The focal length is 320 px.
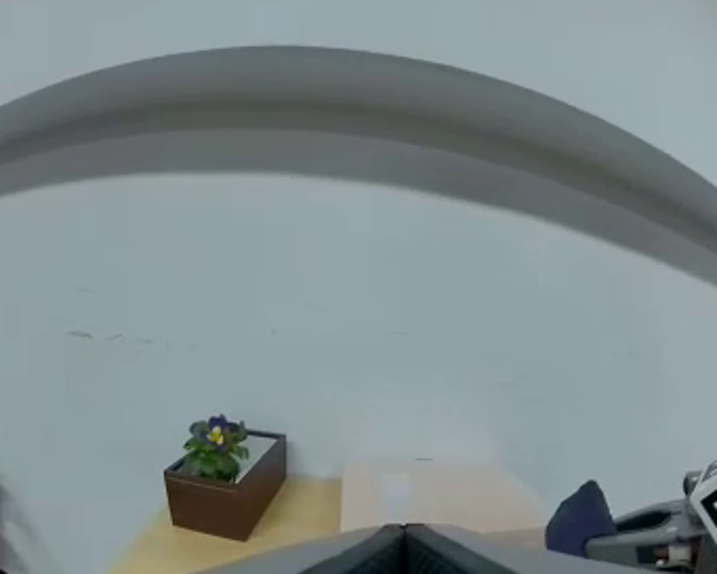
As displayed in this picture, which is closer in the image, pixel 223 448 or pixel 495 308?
pixel 223 448

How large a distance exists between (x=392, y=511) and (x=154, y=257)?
63.7 centimetres

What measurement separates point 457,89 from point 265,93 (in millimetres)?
342

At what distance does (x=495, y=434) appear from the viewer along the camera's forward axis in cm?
55.0

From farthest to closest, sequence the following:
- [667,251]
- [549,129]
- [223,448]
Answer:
[667,251] > [549,129] > [223,448]

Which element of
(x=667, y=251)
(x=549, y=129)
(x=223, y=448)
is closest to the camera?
(x=223, y=448)

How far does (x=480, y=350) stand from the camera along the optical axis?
0.570 metres

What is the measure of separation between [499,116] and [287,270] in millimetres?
477

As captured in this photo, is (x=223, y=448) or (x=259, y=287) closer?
(x=223, y=448)

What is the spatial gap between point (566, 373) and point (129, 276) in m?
0.926

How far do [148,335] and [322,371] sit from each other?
36.6cm

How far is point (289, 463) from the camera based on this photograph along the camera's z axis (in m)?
0.556

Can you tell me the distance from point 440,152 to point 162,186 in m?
0.547

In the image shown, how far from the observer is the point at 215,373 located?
58.0cm

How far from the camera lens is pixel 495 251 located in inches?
23.21

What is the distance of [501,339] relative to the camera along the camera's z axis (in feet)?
1.874

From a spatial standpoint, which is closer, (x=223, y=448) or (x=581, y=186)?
(x=223, y=448)

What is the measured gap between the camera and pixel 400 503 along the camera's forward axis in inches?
15.13

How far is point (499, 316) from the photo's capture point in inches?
22.69

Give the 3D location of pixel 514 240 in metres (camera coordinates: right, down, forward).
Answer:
(0.299, -0.102, 0.591)

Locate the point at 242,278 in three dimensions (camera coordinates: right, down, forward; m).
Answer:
(-0.215, -0.021, 0.598)

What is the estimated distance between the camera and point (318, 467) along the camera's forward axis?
1.816ft

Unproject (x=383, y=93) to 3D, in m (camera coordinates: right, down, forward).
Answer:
(0.037, -0.348, 0.556)
